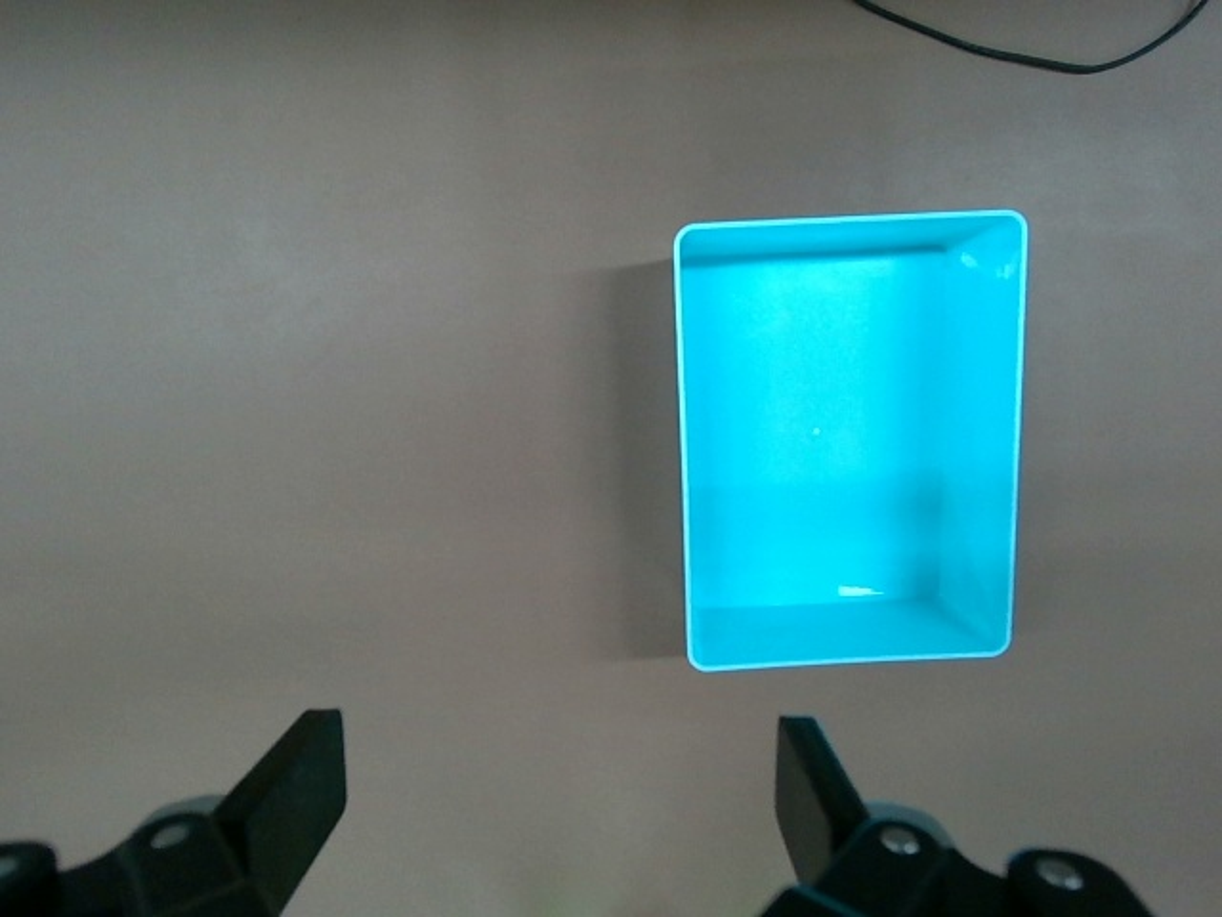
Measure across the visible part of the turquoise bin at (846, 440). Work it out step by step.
Actual span ~ 25.3 cm
Edge pixels: (680, 446), (1019, 435)
Span in pixels = sqrt((1019 - 680)**2 + (446 - 435)**2) = 339 px
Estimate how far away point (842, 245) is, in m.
0.573
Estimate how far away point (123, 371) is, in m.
0.612
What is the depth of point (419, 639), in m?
0.649
